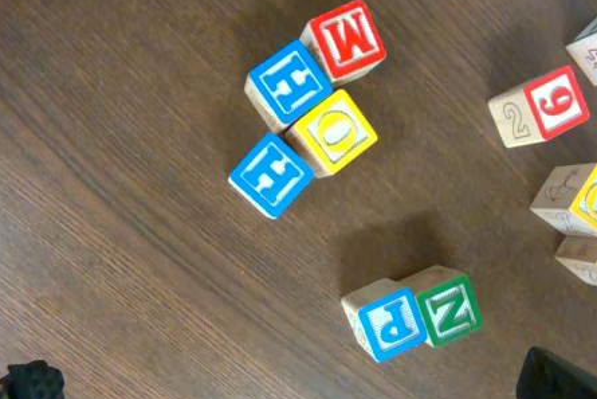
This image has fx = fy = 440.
With respect to the blue block at (x=391, y=317), the blue-faced cube at (x=271, y=176) is positioned to the left in the frame.
In this shot, the vertical image direction of the blue-faced cube at (x=271, y=176) with respect to the blue block at (x=391, y=317) is up.
